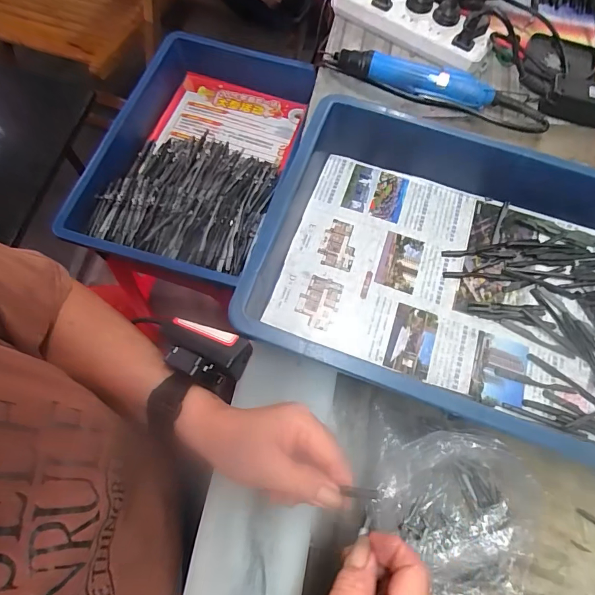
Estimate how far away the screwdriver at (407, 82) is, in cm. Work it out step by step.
Opposite edges: (336, 59), (495, 96)
Physical span across the view ≈ 21.3 cm
Span in the image = sqrt((495 - 336)^2 + (96 - 59)^2) = 163 px
Focal length ≈ 400 px
Distance = focal length * physical span / span in the image = 400 * 21.3 / 163 = 52.3 cm
